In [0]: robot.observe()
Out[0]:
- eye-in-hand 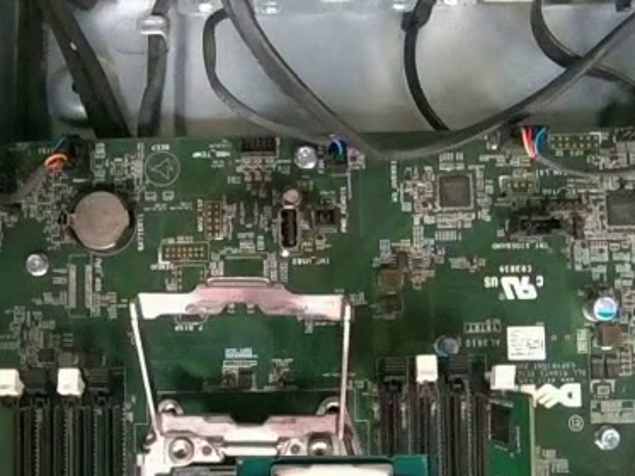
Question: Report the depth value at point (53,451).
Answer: ~8.7 inches.

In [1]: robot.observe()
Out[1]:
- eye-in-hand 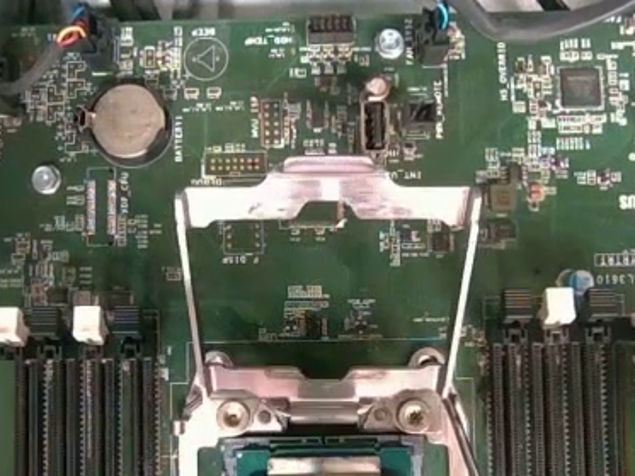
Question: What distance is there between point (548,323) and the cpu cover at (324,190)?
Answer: ~2.7 inches.

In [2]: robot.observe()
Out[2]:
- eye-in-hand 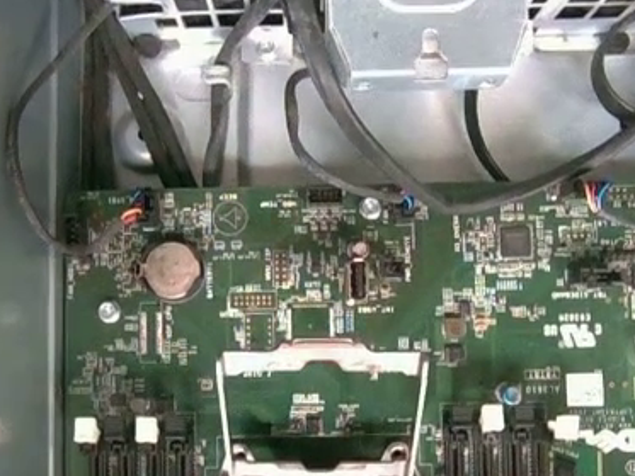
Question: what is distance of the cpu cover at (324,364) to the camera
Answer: ~9.4 inches.

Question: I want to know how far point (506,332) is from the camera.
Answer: ~9.4 inches.

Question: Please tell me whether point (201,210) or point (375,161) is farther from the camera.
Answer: Point (201,210).

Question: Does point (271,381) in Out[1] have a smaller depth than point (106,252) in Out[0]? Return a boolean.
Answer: True

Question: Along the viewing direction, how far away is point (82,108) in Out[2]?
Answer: ~10.2 inches.

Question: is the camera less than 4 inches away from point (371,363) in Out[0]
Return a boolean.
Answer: False

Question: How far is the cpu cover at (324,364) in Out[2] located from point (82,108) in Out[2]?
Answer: ~5.3 inches.

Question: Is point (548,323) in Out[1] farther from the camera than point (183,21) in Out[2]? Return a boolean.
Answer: False

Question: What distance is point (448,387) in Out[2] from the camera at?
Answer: ~9.3 inches.

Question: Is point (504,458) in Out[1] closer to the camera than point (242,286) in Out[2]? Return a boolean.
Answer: True

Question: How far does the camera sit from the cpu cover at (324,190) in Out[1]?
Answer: ~5.3 inches.

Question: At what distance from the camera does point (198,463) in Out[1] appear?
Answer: ~6.8 inches.

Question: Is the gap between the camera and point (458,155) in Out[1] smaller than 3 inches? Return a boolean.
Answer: False

